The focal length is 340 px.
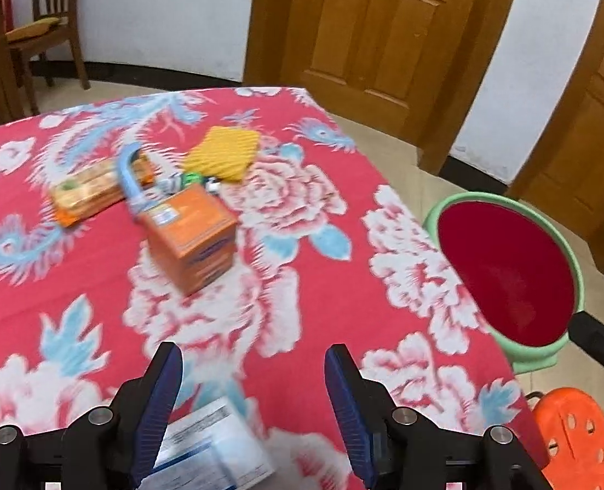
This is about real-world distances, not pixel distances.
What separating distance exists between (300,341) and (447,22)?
155.2cm

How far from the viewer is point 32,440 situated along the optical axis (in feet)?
0.176

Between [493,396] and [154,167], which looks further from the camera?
[154,167]

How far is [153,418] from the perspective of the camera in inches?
3.01

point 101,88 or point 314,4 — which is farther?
point 101,88

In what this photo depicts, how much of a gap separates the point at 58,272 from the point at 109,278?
43 millimetres

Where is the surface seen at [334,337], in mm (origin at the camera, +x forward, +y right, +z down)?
(222, 23, 62)

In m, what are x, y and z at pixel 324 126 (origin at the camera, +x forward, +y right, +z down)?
(0.413, 0.032, -0.151)

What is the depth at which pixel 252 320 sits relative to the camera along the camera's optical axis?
216 millimetres

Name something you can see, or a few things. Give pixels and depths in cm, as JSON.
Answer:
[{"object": "blue strip", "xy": [130, 176], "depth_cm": 23.7}, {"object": "orange snack wrapper", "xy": [89, 192], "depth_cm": 23.0}, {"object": "orange carton", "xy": [190, 233], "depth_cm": 18.8}]

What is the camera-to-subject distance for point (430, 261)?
29.1 cm

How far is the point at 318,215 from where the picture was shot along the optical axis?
0.295 m

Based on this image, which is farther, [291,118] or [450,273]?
[291,118]

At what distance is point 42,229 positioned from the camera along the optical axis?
22.0 centimetres

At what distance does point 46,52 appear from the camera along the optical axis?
1372mm

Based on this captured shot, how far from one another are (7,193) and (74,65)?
74.40 inches

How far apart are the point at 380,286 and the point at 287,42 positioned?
1551 mm

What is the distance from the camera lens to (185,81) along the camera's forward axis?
1.482m
